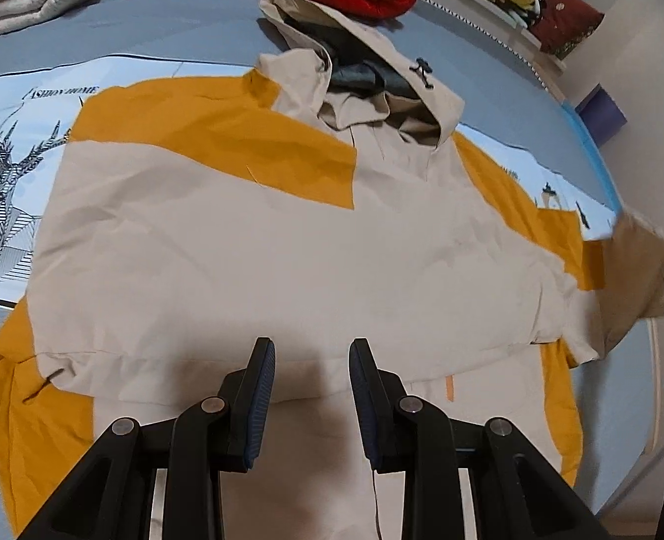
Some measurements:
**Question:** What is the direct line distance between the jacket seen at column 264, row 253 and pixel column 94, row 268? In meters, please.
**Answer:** The vector from the jacket seen at column 264, row 253 to pixel column 94, row 268 has a length of 0.122m.

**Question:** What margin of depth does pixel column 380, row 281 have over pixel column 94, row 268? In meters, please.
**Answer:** Pixel column 380, row 281 sits deeper in the scene than pixel column 94, row 268, by 0.082m.

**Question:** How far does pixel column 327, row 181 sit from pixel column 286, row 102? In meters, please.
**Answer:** The actual distance between pixel column 286, row 102 and pixel column 327, row 181 is close to 0.081m.

